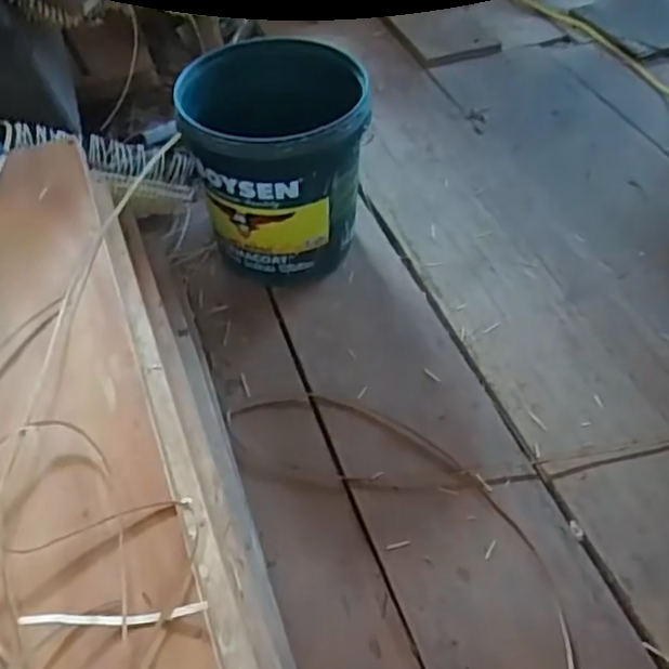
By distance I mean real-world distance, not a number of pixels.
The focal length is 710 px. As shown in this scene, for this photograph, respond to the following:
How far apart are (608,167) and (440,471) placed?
30.84 inches

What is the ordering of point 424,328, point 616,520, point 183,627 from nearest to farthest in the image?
point 183,627 < point 616,520 < point 424,328

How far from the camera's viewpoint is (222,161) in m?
1.096

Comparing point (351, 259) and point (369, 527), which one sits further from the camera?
point (351, 259)

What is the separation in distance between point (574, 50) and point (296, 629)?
162.6cm

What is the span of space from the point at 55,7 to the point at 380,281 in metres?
0.721

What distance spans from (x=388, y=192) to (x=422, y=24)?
0.721 meters

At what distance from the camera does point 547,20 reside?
6.706ft

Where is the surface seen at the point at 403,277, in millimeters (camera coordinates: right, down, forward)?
(127, -105, 1306)

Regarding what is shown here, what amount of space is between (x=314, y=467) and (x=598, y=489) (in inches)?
15.97

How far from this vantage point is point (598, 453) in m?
1.035

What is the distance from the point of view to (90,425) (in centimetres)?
70.9

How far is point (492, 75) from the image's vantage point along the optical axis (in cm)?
179.2

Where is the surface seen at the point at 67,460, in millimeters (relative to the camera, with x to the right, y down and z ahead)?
(-256, 121, 682)

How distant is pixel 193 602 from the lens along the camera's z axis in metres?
0.595

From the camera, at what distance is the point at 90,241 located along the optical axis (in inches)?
34.98

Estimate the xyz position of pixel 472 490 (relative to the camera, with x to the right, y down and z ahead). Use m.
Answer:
(0.196, 0.222, 1.008)

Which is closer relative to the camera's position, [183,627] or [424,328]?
[183,627]

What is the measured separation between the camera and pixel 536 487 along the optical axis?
1.012 m

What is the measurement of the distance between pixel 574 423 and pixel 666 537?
0.204 metres

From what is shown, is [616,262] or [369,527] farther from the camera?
[616,262]

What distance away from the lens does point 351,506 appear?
1002mm

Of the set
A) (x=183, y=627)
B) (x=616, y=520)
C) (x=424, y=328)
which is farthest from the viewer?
(x=424, y=328)
